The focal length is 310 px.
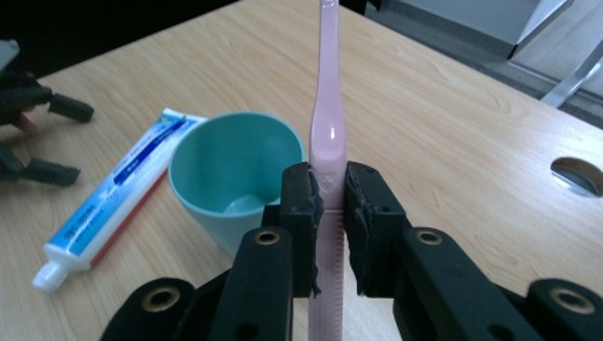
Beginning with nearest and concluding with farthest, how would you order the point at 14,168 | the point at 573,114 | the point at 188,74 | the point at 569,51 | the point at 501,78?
1. the point at 14,168
2. the point at 188,74
3. the point at 573,114
4. the point at 501,78
5. the point at 569,51

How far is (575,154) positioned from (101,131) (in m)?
0.519

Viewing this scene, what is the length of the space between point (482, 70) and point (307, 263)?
157.8 cm

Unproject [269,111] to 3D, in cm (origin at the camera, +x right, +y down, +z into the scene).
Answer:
(-3.7, -7.2, 37.0)

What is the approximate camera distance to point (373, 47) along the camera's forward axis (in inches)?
17.41

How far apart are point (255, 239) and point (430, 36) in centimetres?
174.5

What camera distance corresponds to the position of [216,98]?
388mm

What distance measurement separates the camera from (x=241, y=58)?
1.430 feet

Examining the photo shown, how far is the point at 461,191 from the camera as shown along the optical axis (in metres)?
0.292

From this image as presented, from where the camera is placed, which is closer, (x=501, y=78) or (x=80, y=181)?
(x=80, y=181)

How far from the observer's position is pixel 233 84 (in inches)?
15.88

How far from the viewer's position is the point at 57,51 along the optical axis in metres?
0.694

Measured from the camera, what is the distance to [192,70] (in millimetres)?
425

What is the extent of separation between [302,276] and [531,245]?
26.8 centimetres

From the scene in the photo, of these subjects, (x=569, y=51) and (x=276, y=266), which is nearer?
(x=276, y=266)

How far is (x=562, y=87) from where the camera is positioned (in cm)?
124.5

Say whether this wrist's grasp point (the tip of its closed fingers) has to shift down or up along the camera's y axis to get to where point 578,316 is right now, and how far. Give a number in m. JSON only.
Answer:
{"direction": "down", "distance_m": 0.016}

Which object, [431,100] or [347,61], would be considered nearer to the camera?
[431,100]

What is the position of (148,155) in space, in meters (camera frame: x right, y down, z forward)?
(-0.147, -0.015, 0.299)

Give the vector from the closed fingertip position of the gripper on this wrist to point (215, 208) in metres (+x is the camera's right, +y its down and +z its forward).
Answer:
(-0.082, 0.024, 0.153)

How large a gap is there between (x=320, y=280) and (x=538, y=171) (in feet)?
1.022

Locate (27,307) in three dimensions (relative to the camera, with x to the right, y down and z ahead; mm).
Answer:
(-215, 108, 243)

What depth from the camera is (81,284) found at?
25.2 centimetres

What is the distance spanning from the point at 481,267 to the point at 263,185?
0.193m

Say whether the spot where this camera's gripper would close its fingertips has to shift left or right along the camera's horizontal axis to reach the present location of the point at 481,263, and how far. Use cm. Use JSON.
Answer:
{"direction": "right", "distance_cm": 13.9}

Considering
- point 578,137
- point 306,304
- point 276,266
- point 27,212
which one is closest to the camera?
point 276,266

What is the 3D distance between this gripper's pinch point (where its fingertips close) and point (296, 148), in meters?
0.103
